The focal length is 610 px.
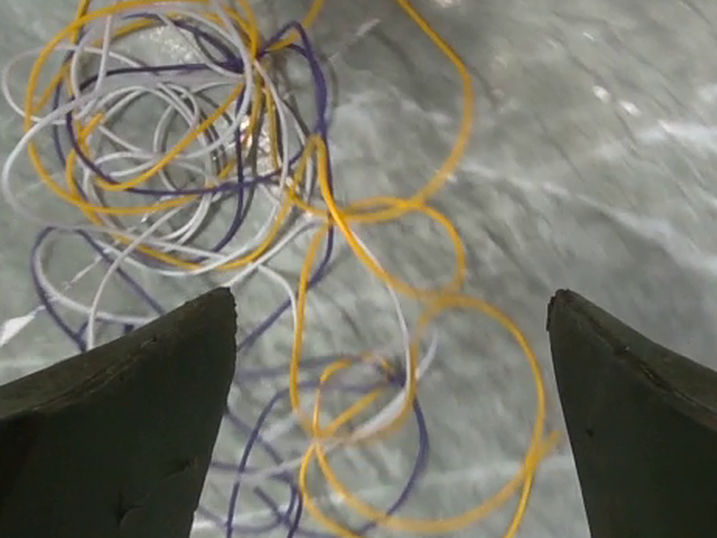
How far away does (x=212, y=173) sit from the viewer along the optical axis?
0.764 feet

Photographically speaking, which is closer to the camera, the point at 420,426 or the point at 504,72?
the point at 504,72

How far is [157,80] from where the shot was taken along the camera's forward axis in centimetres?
23.7

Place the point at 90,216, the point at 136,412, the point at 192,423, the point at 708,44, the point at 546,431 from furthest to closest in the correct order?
the point at 90,216 → the point at 546,431 → the point at 708,44 → the point at 192,423 → the point at 136,412

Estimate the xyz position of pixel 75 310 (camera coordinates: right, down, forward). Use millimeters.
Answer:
(-116, 17, 264)

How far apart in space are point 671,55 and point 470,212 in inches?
3.33

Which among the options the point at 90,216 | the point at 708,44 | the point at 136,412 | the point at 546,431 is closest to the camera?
the point at 136,412

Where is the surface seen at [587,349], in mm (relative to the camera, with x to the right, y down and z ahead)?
(45, 16, 118)

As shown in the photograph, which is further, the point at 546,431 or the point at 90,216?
the point at 90,216

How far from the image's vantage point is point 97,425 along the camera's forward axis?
9.0 cm

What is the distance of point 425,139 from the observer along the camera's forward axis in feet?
0.703

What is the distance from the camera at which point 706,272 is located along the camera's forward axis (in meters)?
0.197

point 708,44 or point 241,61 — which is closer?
point 708,44

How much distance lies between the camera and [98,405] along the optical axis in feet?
0.296

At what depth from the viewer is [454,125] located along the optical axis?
21.1cm

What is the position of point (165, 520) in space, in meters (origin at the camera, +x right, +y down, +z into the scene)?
(-0.034, 0.045, 0.115)

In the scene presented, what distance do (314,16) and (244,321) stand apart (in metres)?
0.118

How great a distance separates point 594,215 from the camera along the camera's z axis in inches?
8.01

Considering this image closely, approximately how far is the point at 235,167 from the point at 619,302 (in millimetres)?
149

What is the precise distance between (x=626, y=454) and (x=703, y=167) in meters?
0.135

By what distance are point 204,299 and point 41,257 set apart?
161mm

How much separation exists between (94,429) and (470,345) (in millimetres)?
154

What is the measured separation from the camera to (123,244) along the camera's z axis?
254mm
